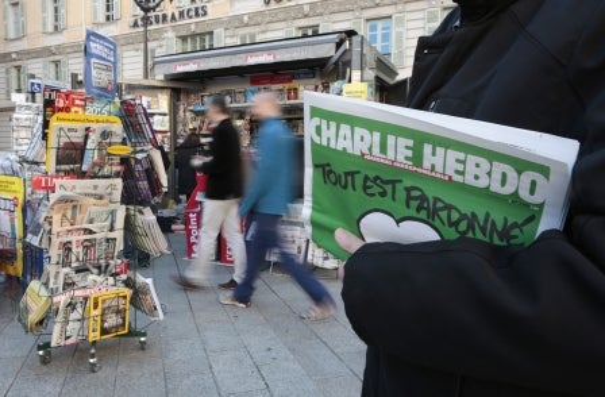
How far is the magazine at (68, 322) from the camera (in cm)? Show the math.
Endpoints: (69, 292), (68, 345)
True span ~ 34.4 cm
Span in pixels = sqrt((69 - 68)**2 + (345 - 292)**2) = 53 px
Focal length ~ 550 px
Distance = focal length * true span / span in pixels = 550 * 34.4 / 53 = 357.0 cm
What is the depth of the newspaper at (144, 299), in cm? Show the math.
Endpoints: (135, 272), (152, 320)
True span ~ 36.3 cm
Span in pixels = sqrt((152 - 135)**2 + (320 - 272)**2) = 51 px
Distance = focal length * true span / span in pixels = 550 * 36.3 / 51 = 391.5 cm
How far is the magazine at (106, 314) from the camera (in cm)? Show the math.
Endpoints: (109, 288), (109, 338)
True span ~ 33.7 cm
Span in pixels = 338 - 288 = 50 px
Distance = focal length * true span / span in pixels = 550 * 33.7 / 50 = 370.7 cm
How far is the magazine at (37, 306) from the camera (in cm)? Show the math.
Endpoints: (42, 282), (25, 331)
True span ~ 33.9 cm
Span in pixels = sqrt((42 - 25)**2 + (331 - 282)**2) = 52 px
Distance = focal length * true span / span in pixels = 550 * 33.9 / 52 = 358.6 cm
